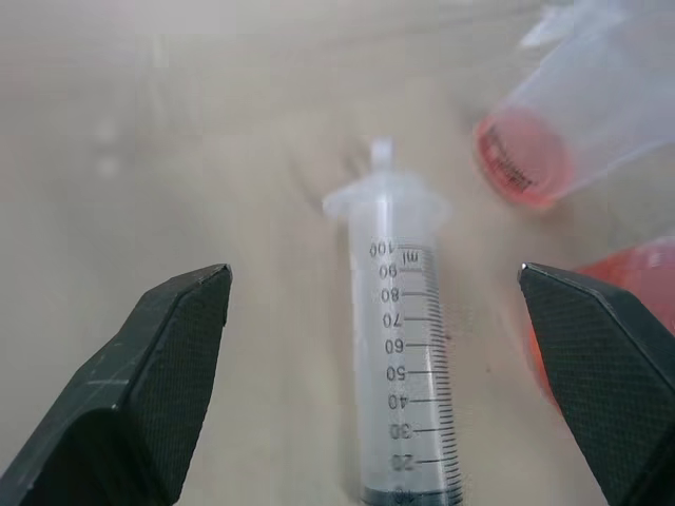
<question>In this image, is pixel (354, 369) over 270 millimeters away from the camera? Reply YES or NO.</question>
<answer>NO</answer>
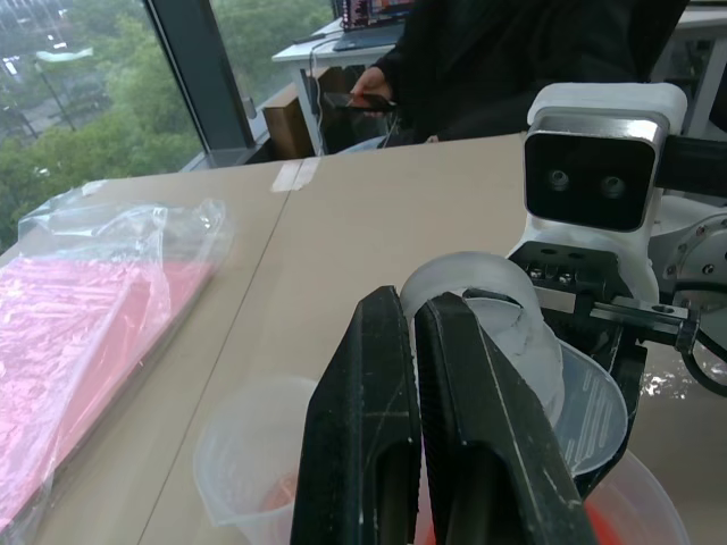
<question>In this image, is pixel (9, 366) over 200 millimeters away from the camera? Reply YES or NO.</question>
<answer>YES</answer>
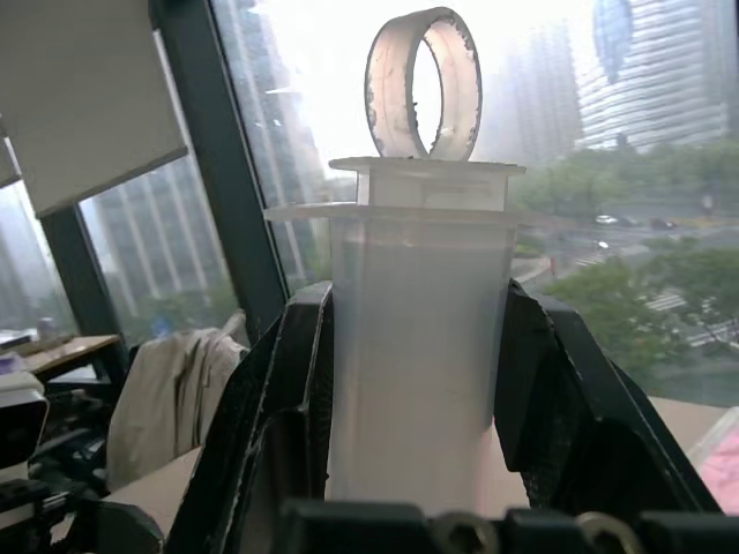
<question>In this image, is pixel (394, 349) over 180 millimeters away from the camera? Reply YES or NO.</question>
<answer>NO</answer>
